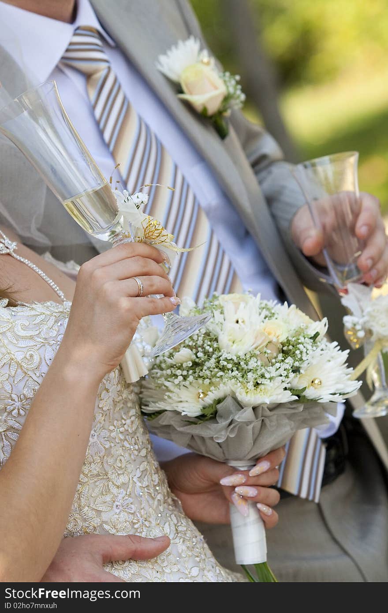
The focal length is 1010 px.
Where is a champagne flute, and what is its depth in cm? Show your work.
Position in the image: (341, 240)
Endpoints: (322, 157), (379, 416)
Apparent size = sqrt((379 - 322)^2 + (416 - 157)^2) = 265 px
True size: about 26.6 cm
Distance from the camera = focal length * true size / apparent size = 1010 * 26.6 / 265 = 101.4 cm
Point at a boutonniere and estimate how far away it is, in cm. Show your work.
Position in the image: (202, 83)
Endpoints: (171, 47), (230, 113)
Apparent size = sqrt((230 - 171)^2 + (113 - 47)^2) = 89 px
True size: about 9.9 cm
Distance from the camera = focal length * true size / apparent size = 1010 * 9.9 / 89 = 112.3 cm
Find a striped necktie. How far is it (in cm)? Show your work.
Position in the image: (174, 217)
Endpoints: (75, 33), (318, 496)
Apparent size = sqrt((318 - 75)^2 + (496 - 33)^2) = 523 px
True size: about 54.5 cm
Distance from the camera = focal length * true size / apparent size = 1010 * 54.5 / 523 = 105.2 cm
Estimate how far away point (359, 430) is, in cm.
114.2
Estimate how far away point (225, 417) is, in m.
0.820
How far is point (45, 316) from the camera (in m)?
0.818
